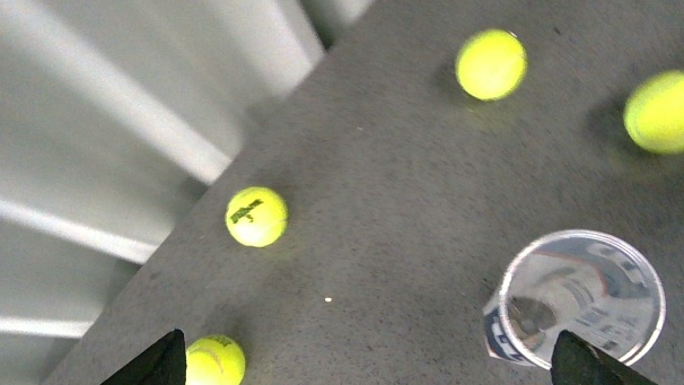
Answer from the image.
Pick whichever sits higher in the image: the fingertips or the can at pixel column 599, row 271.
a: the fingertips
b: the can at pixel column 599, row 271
b
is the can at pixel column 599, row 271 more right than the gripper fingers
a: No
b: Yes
b
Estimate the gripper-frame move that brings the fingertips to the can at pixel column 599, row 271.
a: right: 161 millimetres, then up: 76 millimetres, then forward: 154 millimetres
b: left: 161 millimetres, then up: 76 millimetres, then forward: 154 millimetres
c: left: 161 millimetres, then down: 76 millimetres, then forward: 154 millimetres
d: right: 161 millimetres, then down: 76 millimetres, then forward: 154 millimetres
d
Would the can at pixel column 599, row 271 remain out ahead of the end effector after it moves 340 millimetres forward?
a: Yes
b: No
b
